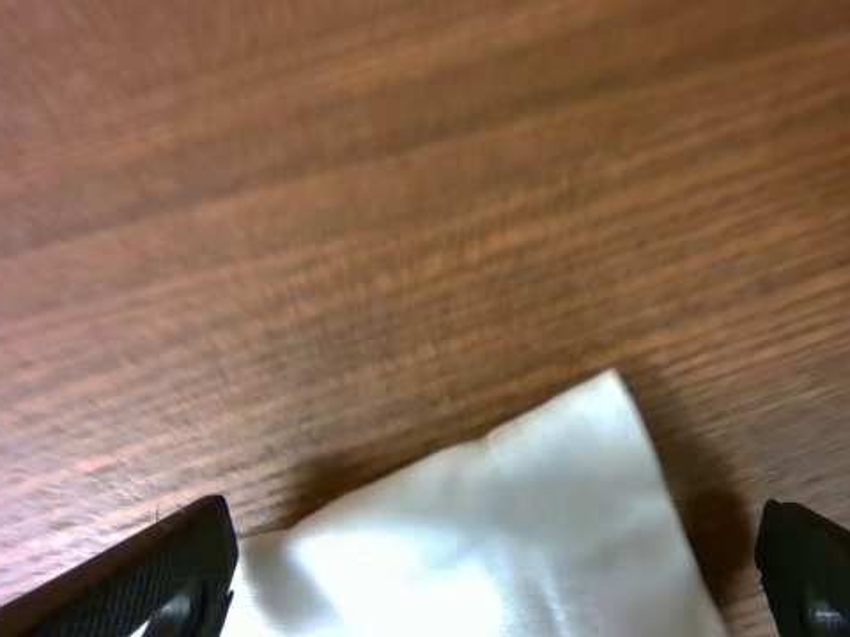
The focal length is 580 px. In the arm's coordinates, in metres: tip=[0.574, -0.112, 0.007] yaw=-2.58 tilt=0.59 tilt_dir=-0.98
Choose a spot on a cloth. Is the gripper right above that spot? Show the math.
Cloth: pixel (510, 540)
Where the gripper would land: (508, 515)
Offset right in the image ≈ 0.001 m
Offset up in the image ≈ -0.004 m
Image right, in the arm's axes = (cos(yaw), sin(yaw)) = (cos(-2.58), sin(-2.58)) = (-0.846, -0.533)
Image up, in the arm's axes = (-sin(yaw), cos(yaw)) = (0.533, -0.846)
Move = offset right × image right + offset up × image up = 0.001 × (-0.846, -0.533) + (-0.004) × (0.533, -0.846) = (-0.003, 0.003) m
New position = tip + move = (0.574, -0.112) + (-0.003, 0.003) = (0.571, -0.109) m
Distance to move = √((-0.003)² + 0.003²) = 0.004 m
Lined up (within 0.02 m)? 0.004 < 0.02, so yes
